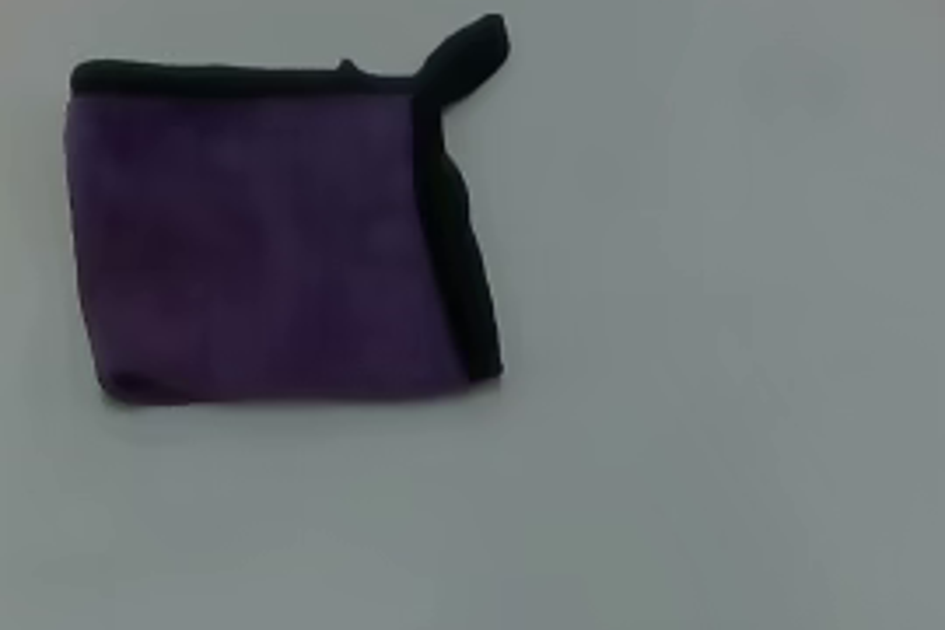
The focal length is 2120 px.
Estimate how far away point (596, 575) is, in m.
0.552
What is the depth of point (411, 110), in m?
0.623
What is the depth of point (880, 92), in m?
0.643
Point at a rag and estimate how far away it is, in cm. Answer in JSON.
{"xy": [281, 236], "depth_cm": 59.6}
